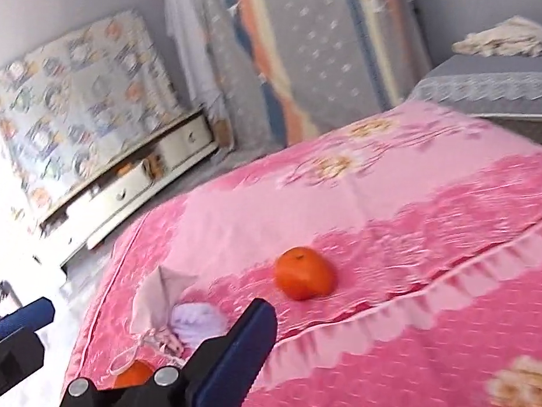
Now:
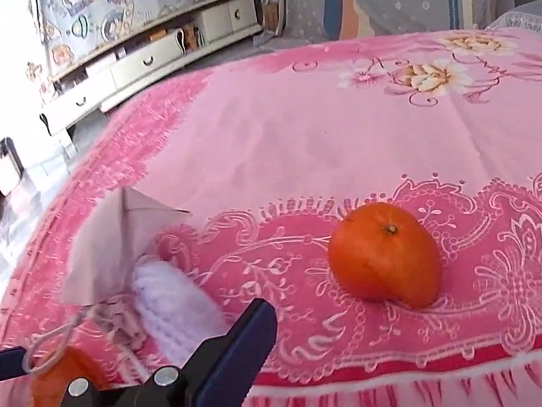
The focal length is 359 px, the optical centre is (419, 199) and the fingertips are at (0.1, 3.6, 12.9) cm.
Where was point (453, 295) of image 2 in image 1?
[343, 285]
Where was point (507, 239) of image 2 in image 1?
[374, 250]
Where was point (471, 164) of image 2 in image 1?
[356, 215]
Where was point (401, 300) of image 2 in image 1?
[316, 294]
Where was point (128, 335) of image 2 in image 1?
[171, 349]
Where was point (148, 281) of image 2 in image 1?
[183, 312]
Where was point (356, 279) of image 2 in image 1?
[289, 287]
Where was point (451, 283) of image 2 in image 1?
[342, 280]
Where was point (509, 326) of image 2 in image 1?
[371, 292]
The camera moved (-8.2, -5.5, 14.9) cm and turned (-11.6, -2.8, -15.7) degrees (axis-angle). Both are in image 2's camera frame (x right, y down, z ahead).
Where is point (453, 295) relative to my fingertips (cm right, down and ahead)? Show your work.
Match in image 1: (343, 285)
Lens distortion: small
With the camera's turn undone = (343, 285) rotated by (11.6, 2.8, 15.7) degrees = (352, 191)
Disparity in y = 191 - 295 = -104 px
Pixels from centre = 191 - 199 = -8 px
Depth = (focal length × move down - pixels from centre × move ahead) / disparity = (359 × (-5.5) - (-8) × 14.9) / (-104) = (-1974.5 - (-119.2)) / (-104) = -1855.3 / (-104) = 17.8 cm
Right of the camera = (x - centre x) × depth / focal length = (453 - 419) × 17.8 / 359 = 1.7 cm
Down from the camera = (y - centre y) × depth / focal length = (295 - 199) × 17.8 / 359 = 4.8 cm
Offset = (right, down, depth) - fingertips = (1.7, 4.8, 17.8) - (0.1, 3.6, 12.9) = (1.6, 1.2, 4.9) cm
Between the fingers? no
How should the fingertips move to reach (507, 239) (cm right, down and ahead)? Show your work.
Match in image 1: (374, 250)
Lens distortion: small
With the camera's turn undone = (374, 250) rotated by (11.6, 2.8, 15.7) degrees = (390, 166)
Disparity in x = 390 - 507 = -117 px
Pixels from centre = 390 - 419 = -29 px
Depth = (focal length × move right - pixels from centre × move ahead) / disparity = (359 × (-8.2) - (-29) × 14.9) / (-117) = (-2943.8 - (-432.1)) / (-117) = -2511.7 / (-117) = 21.5 cm
Right of the camera ≈ 5.4 cm
Down from the camera ≈ 2.5 cm
Offset = (right, down, depth) - fingertips = (5.4, 2.5, 21.5) - (0.1, 3.6, 12.9) = (5.3, -1.1, 8.6) cm
Between the fingers? no
